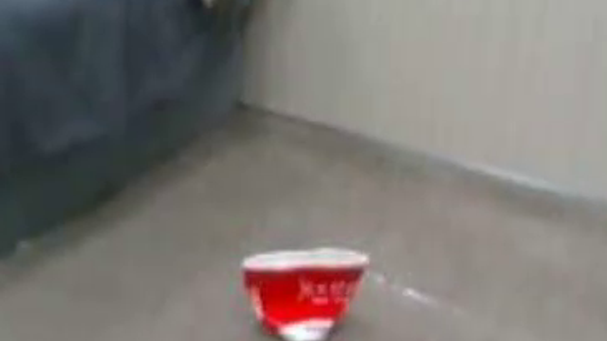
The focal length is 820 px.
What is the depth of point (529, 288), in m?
1.143
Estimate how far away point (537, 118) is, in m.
1.403
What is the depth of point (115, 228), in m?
1.250
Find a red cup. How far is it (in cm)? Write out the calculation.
Pixel: (298, 290)
Edge pixels: (250, 297), (351, 297)
Span in the image = 351 - 250 = 101 px
Actual span: about 12.8 cm
Depth = focal length * actual span / span in the image = 820 * 12.8 / 101 = 103.9 cm
